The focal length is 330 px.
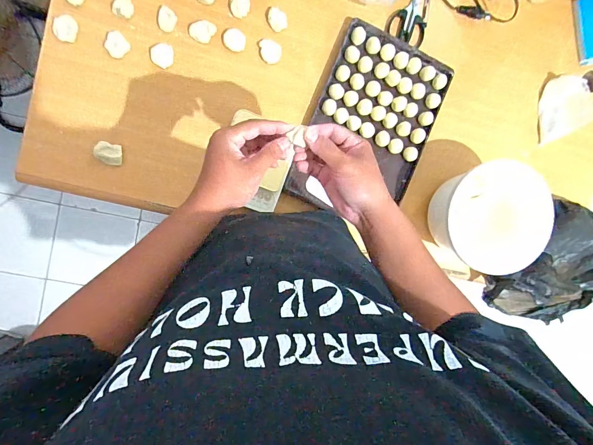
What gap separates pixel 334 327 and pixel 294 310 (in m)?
0.03

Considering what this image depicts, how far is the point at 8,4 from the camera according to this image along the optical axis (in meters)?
1.18

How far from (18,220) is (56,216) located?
13.2cm

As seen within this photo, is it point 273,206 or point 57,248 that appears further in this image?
point 57,248

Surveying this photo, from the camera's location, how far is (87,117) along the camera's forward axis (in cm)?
60.3

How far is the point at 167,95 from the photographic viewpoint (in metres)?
0.62

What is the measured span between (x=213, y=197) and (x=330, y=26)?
0.51 meters

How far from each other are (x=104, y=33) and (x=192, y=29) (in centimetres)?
16.1

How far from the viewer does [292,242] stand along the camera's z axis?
1.088 feet

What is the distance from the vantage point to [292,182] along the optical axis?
654 mm

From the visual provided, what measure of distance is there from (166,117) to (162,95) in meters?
0.04

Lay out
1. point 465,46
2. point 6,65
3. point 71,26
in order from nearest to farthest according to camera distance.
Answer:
1. point 71,26
2. point 465,46
3. point 6,65

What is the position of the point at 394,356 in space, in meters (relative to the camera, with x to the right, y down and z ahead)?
(0.067, 0.092, 0.225)

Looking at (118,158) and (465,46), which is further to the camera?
(465,46)

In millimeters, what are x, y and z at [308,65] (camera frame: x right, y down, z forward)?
(25, -318, 665)

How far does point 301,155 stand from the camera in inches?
16.45

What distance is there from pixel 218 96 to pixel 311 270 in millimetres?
488

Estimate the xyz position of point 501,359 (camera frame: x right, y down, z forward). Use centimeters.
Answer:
(19.8, 13.2, 31.7)

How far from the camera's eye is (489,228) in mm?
670

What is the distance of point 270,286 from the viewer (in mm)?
269

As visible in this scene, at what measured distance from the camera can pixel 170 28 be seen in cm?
62.1

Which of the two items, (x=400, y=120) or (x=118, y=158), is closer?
(x=118, y=158)

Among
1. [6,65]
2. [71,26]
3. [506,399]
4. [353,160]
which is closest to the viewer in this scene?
[506,399]
